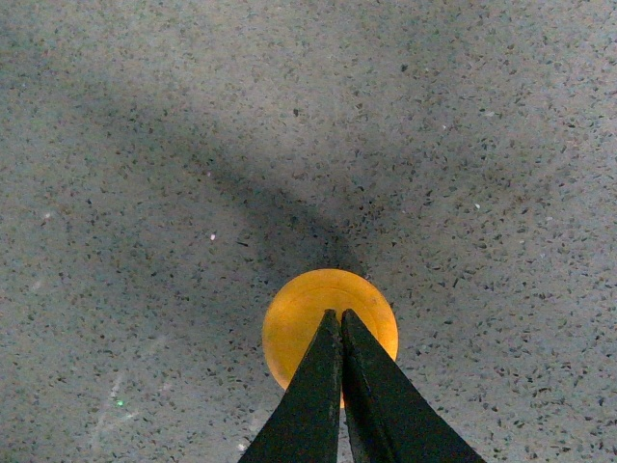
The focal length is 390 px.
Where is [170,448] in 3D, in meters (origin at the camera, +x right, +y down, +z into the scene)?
(-0.062, 0.095, 0.170)

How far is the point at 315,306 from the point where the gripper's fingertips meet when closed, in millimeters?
7

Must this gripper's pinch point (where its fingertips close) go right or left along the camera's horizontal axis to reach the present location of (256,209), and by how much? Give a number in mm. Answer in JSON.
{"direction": "left", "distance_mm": 32}

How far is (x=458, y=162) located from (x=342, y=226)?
5.7 cm

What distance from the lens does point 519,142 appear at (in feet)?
0.53

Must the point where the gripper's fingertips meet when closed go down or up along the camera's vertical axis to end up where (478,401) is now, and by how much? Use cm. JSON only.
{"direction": "down", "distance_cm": 4.3}

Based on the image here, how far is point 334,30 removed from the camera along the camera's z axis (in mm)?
182

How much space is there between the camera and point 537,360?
0.492 feet

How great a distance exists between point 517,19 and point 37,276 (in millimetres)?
257

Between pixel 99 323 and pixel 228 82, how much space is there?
0.434 feet

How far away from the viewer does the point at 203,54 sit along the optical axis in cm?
19.2

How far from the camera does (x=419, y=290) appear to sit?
0.527 feet

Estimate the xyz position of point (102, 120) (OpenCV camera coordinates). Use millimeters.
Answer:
(-106, -60, 196)

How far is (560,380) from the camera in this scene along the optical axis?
0.15m

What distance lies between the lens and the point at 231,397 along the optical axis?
16.8cm

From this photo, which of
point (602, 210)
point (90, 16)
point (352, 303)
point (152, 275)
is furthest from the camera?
point (90, 16)

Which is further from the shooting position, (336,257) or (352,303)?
(336,257)

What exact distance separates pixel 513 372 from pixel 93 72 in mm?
245

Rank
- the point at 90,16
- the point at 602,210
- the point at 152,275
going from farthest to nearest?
the point at 90,16 → the point at 152,275 → the point at 602,210

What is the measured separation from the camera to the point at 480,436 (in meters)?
0.15

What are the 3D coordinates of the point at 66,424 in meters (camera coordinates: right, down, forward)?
(-0.114, 0.089, 0.179)

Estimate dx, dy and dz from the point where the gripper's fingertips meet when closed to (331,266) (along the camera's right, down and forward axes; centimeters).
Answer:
(0.2, -0.9, 6.8)

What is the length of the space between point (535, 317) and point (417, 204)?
0.213 feet

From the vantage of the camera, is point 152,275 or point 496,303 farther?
point 152,275

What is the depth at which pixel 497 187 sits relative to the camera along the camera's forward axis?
6.33 inches

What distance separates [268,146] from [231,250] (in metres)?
0.05

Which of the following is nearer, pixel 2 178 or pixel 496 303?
pixel 496 303
